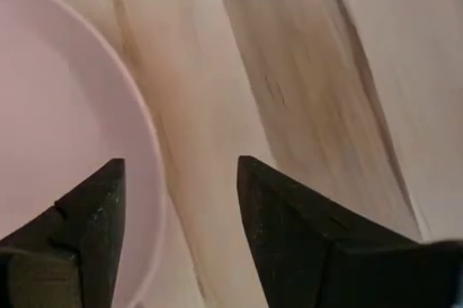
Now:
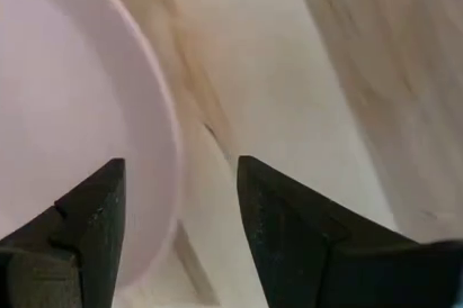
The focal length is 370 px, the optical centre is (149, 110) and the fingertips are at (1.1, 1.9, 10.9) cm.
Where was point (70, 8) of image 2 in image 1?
[55, 46]
